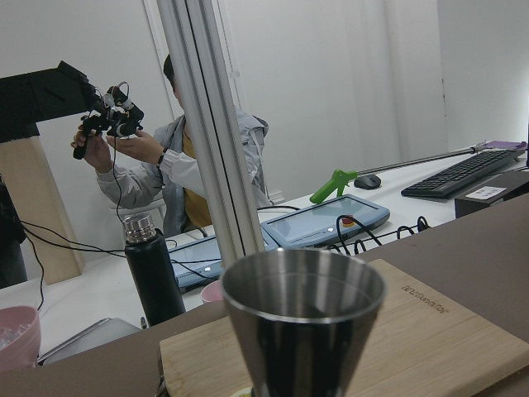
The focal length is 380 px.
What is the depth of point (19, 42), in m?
2.03
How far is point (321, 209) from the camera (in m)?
1.11
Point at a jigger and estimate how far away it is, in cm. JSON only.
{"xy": [278, 320], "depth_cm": 16.9}
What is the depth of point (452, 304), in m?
0.43
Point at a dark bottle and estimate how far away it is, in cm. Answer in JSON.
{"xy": [145, 248], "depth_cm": 65.4}
